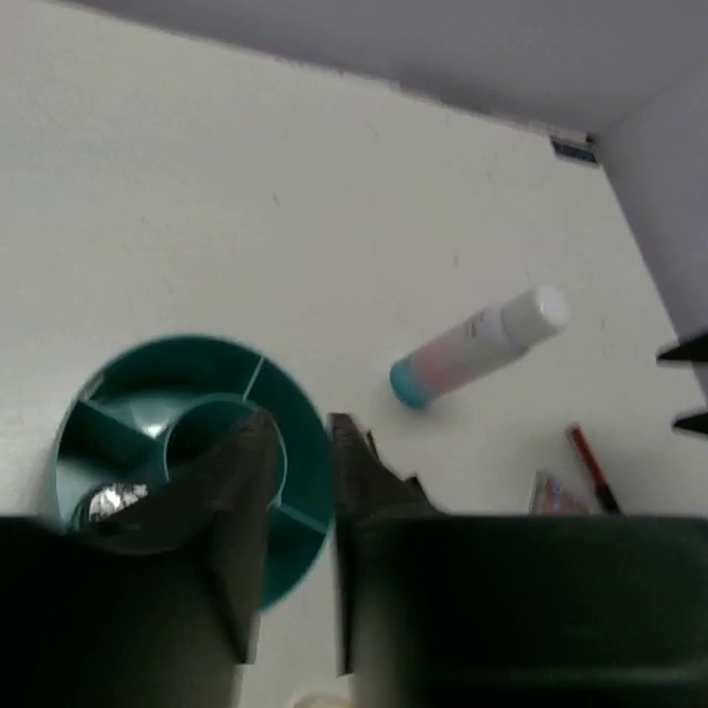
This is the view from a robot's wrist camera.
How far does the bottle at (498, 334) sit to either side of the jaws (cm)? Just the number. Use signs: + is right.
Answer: +12.8
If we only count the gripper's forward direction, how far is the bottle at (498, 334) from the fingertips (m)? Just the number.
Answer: 0.190
